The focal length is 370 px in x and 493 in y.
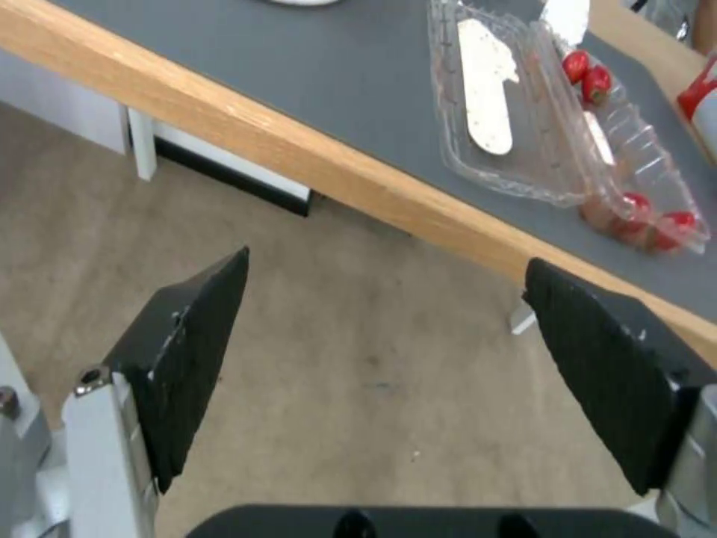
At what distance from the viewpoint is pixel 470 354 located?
3.956 ft

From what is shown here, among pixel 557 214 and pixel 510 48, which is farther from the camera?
pixel 510 48

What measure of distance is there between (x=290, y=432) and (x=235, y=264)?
0.838 metres

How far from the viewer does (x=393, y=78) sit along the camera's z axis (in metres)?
0.267

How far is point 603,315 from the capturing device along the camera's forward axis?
88 mm

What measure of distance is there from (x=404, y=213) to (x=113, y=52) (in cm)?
16.9

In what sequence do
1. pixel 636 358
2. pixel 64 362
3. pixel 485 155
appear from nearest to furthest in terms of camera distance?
pixel 636 358
pixel 485 155
pixel 64 362

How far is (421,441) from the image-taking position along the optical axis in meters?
1.000

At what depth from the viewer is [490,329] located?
129.0cm

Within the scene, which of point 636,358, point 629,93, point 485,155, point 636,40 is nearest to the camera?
point 636,358

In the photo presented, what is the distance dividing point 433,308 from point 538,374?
0.424 m

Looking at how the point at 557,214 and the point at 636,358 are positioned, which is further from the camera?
the point at 557,214

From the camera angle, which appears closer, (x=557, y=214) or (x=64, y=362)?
(x=557, y=214)

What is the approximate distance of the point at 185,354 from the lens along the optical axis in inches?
3.41

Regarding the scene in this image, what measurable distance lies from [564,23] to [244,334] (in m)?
0.837

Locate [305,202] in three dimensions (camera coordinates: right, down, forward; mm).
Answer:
(-165, -162, 1174)

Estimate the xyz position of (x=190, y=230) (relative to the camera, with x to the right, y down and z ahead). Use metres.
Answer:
(-0.476, -0.083, 1.036)

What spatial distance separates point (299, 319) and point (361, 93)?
0.837 m

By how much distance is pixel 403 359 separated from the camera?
1104mm

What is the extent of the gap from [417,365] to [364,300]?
0.734 ft

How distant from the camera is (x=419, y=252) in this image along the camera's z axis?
1.320 metres

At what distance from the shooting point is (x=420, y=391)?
3.523 ft

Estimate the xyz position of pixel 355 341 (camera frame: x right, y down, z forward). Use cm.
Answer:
(-0.6, 15.7, 107.1)
